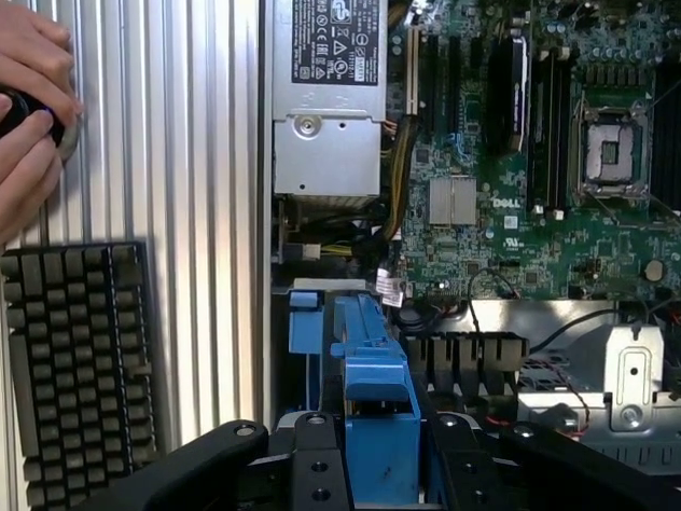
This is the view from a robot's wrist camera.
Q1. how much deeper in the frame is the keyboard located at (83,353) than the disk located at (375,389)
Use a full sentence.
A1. Relative to the disk located at (375,389), the keyboard located at (83,353) is further back by 0.262 meters.

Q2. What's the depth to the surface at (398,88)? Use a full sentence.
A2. From the look of it, the surface at (398,88) is 0.395 meters from the camera.

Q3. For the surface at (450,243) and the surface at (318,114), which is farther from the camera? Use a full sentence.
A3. Ranking the surface at (450,243) and the surface at (318,114) by depth, the farther comes out as the surface at (450,243).

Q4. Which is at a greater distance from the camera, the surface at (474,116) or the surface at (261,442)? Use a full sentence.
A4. Looking at the surface at (474,116) and the surface at (261,442), the one further back is the surface at (474,116).

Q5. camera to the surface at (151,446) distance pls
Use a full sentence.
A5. Seen from the camera, the surface at (151,446) lies at a depth of 0.398 meters.

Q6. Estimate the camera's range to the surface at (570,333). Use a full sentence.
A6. The scene depth at the surface at (570,333) is 0.422 meters.

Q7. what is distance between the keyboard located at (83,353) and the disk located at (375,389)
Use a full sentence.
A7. The keyboard located at (83,353) and the disk located at (375,389) sit about 0.362 meters from each other.

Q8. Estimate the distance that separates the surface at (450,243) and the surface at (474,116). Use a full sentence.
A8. The distance of the surface at (450,243) from the surface at (474,116) is about 0.122 meters.

